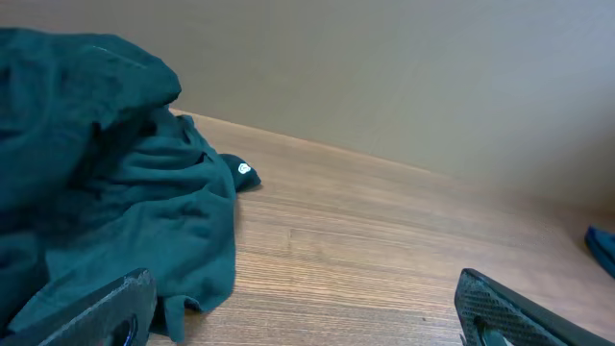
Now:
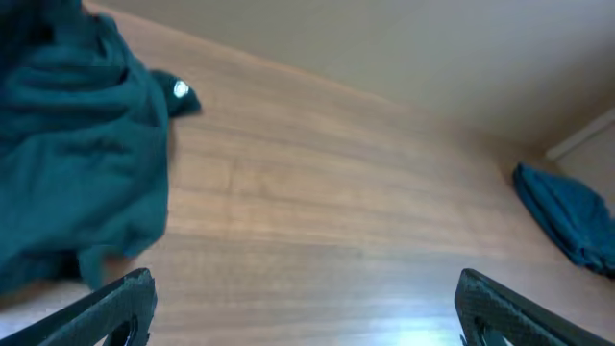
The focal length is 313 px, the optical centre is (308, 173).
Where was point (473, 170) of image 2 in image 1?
[535, 235]
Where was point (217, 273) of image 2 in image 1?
[281, 331]
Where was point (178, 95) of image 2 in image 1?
[242, 173]
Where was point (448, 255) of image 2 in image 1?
hidden
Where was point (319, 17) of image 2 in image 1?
[359, 103]
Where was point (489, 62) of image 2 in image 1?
[529, 128]
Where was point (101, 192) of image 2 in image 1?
[183, 250]
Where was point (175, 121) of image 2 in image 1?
[239, 195]
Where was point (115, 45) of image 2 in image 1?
[195, 135]
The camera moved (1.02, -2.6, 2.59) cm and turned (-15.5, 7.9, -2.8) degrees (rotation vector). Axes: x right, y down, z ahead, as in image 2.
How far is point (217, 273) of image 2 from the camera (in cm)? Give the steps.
In image 1: (281, 331)
Lens distortion: small
Corrected for the turn = (281, 331) rotated by (15.5, -7.9, 2.8) degrees = (236, 235)
Disparity in y = 235 − 273 = -38 px
Pixels from centre = 235 − 173 = 62 px
Depth = (focal length × move down − pixels from centre × move ahead) / disparity = (313 × (-2.6) − 62 × 2.59) / (-38) = (-813.8 − 160.58) / (-38) = -974.38 / (-38) = 25.6 cm
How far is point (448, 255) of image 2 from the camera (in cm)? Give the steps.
In image 1: hidden, so can't triangulate
Estimated depth ≈ 41.1 cm
